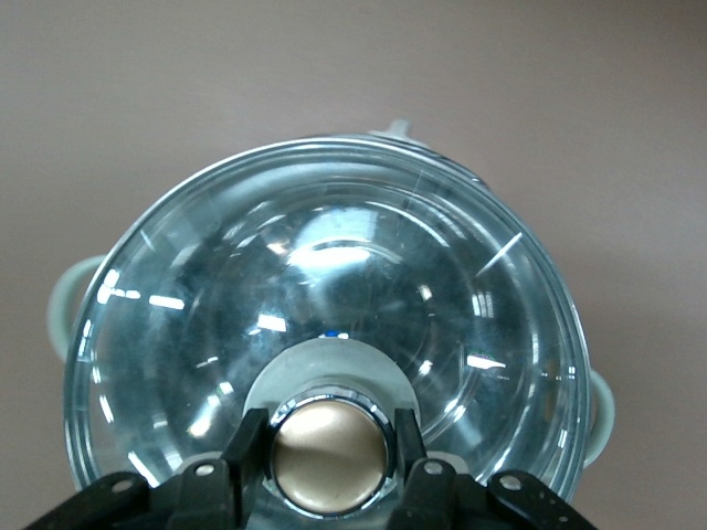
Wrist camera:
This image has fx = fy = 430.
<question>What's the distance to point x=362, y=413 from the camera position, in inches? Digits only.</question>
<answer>5.6</answer>
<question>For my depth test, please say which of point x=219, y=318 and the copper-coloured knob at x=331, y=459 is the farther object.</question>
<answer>point x=219, y=318</answer>
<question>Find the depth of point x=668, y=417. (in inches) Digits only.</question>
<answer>14.6</answer>
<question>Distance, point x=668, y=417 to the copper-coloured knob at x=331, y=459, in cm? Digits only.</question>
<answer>36.8</answer>
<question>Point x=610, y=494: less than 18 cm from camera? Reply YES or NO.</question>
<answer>NO.</answer>
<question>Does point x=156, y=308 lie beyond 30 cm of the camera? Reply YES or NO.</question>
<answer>NO.</answer>
